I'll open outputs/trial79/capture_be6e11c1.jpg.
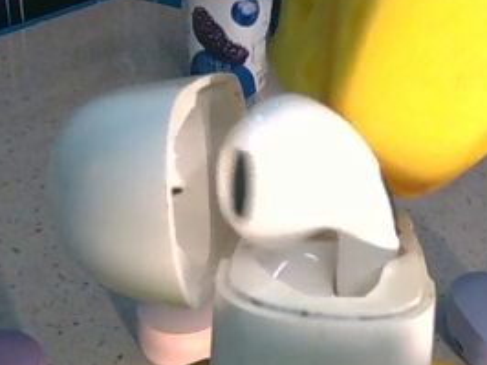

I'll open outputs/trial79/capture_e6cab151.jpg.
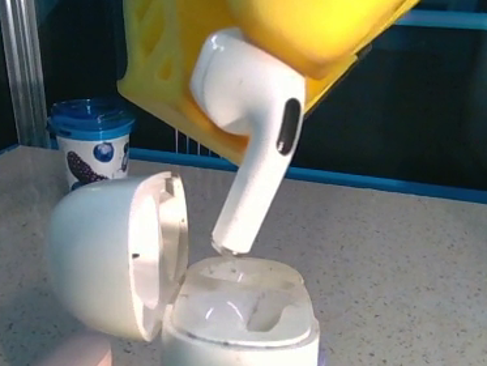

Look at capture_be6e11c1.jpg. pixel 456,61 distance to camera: 7.1 centimetres
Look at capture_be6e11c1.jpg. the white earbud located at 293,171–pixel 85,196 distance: 1.8 centimetres
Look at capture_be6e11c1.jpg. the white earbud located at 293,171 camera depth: 6.3 centimetres
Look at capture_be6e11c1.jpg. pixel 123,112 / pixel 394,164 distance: 3.1 centimetres
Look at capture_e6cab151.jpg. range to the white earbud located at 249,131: 7.2 centimetres
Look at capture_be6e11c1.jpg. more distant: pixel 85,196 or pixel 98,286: Pixel 98,286
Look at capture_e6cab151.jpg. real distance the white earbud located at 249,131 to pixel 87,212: 2.6 centimetres
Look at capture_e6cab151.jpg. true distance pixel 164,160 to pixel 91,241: 73.2 centimetres
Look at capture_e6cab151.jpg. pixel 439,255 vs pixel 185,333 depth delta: 44.2 centimetres
